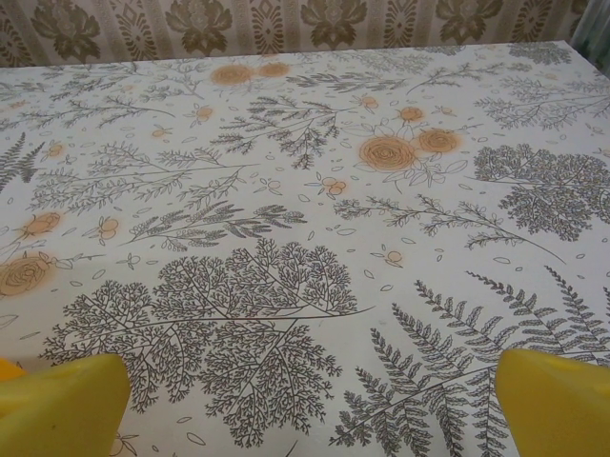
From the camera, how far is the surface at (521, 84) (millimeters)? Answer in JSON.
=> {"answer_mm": 327}
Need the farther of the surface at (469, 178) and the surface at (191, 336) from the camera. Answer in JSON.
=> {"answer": "surface at (469, 178)"}
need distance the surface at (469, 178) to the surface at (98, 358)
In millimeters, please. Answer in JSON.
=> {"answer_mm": 235}
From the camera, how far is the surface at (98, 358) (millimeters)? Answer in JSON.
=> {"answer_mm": 85}
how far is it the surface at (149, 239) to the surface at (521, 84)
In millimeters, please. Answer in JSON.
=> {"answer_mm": 332}
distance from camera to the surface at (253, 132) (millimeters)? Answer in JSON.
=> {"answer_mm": 291}
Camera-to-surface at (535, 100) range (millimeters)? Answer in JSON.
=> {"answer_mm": 309}
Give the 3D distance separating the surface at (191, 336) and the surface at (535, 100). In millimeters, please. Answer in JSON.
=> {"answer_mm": 322}
